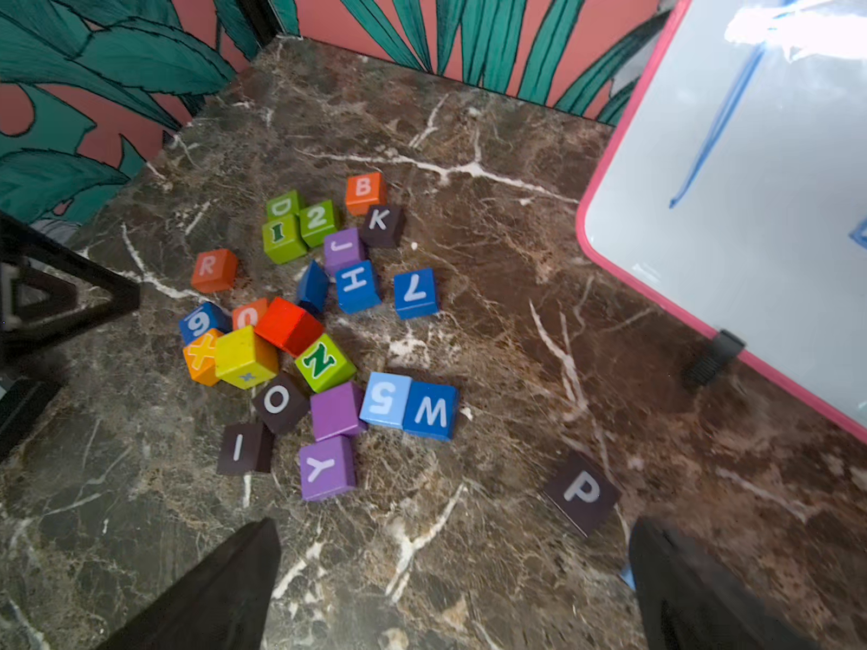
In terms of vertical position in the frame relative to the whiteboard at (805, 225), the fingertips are further down.
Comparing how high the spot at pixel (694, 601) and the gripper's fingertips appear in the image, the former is lower.
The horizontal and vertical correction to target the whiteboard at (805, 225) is 6.3 inches right and 2.2 inches up.
